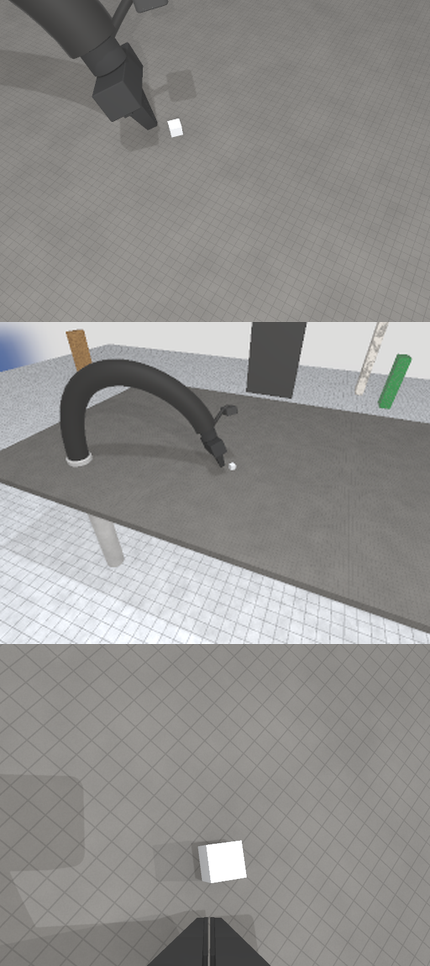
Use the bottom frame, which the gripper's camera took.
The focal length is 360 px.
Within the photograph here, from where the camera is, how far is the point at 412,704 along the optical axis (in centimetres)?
25.3

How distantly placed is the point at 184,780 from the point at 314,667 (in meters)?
0.119

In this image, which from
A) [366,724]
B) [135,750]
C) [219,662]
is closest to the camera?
[135,750]

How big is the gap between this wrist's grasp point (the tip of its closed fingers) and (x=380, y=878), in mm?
118

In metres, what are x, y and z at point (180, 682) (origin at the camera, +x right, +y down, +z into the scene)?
(-0.020, -0.072, 0.208)

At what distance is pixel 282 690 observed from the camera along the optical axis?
0.741 ft

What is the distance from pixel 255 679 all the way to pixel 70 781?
0.126 meters

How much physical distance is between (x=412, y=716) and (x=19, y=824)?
0.849 ft

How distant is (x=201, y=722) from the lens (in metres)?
0.208

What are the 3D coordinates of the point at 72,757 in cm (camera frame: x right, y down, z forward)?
(-7.4, -2.5, 18.5)

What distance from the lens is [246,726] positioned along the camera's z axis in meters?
0.215

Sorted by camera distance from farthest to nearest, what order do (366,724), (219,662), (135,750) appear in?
(366,724) → (219,662) → (135,750)

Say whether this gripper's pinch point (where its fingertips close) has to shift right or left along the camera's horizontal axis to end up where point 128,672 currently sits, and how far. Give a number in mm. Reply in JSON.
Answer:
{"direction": "left", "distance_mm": 46}

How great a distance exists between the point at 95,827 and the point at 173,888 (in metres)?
0.052

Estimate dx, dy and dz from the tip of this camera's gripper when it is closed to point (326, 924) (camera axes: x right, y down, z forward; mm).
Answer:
(69, 7, 32)

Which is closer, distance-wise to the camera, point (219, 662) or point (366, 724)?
point (219, 662)

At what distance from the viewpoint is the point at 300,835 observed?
21.4cm

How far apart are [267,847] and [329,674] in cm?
12.5

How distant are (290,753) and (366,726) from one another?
0.061 meters

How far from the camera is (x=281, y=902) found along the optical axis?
0.671 ft

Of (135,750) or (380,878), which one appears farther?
(380,878)

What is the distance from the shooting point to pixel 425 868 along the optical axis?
0.772 ft

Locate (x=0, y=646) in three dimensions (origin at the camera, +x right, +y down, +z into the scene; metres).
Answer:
(-0.111, -0.082, 0.184)

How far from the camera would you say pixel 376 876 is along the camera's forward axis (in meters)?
0.224

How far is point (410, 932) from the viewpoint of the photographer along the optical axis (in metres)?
0.225
